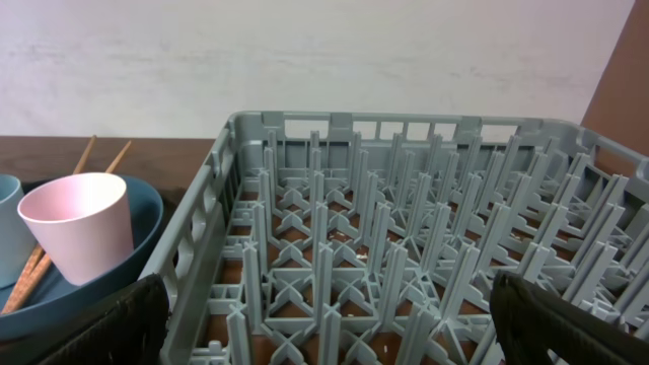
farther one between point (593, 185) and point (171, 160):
Point (171, 160)
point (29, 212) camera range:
10.2 inches
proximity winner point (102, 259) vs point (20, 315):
Point (20, 315)
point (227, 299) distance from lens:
11.0 inches
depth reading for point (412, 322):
9.9 inches
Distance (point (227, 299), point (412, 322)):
6.0 inches
